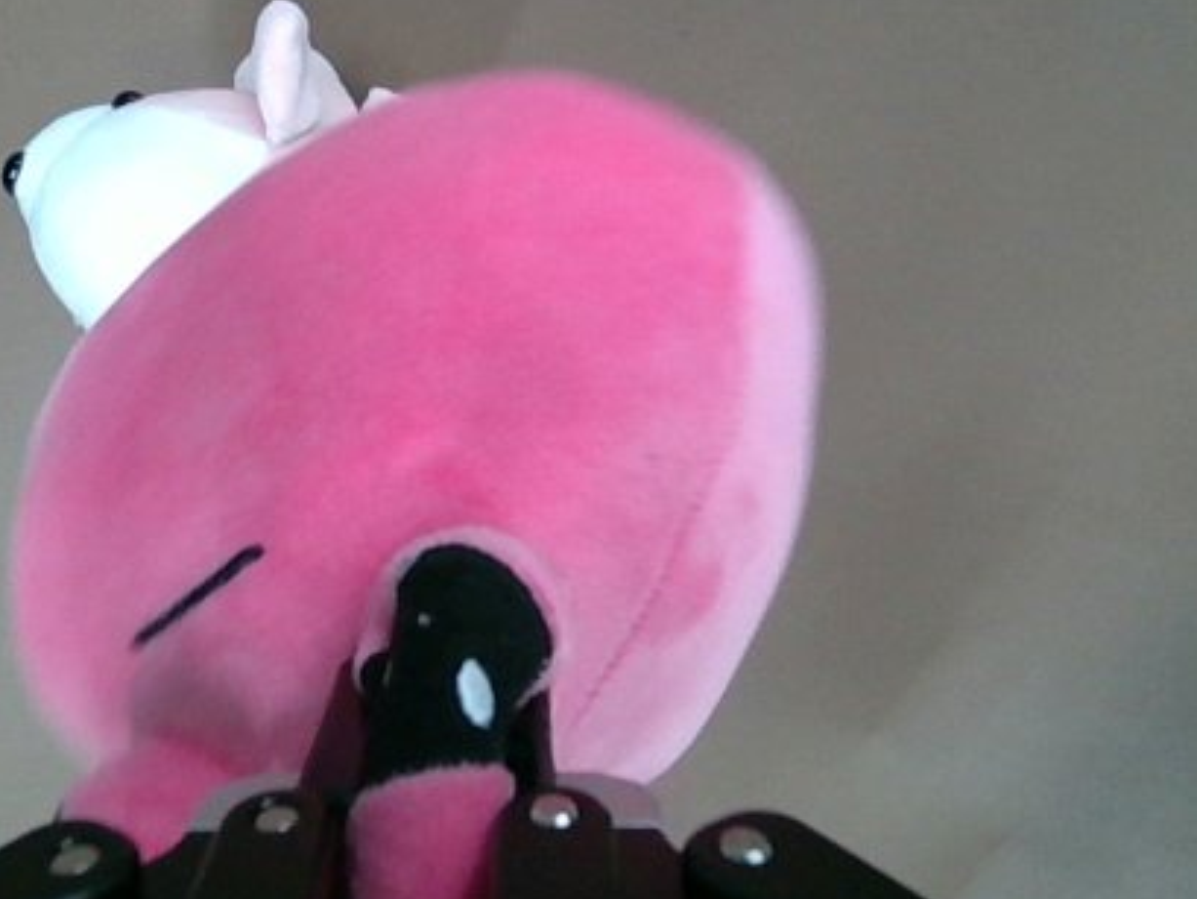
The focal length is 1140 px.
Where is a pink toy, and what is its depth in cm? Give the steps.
Pixel: (504, 320)
Opposite edges: (19, 510), (815, 390)
Apparent size = √((815 - 19)² + (510 - 390)²) = 805 px
Actual size ≈ 13.9 cm
Distance from the camera = focal length · actual size / apparent size = 1140 · 13.9 / 805 = 19.7 cm
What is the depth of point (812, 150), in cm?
50.8
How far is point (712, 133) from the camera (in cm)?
50.4
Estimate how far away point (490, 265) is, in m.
0.184
